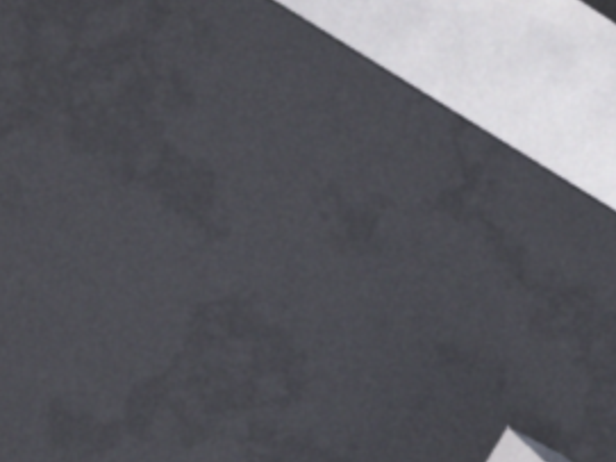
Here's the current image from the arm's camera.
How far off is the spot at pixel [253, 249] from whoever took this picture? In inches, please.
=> Around 16.3 inches.
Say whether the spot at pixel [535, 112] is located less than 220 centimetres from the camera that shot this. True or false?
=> true
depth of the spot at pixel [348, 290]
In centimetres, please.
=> It's 42.1 centimetres away.
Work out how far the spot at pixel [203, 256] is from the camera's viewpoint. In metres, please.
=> Looks like 0.411 metres.
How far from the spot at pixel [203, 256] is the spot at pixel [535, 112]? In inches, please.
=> I get 40.6 inches.
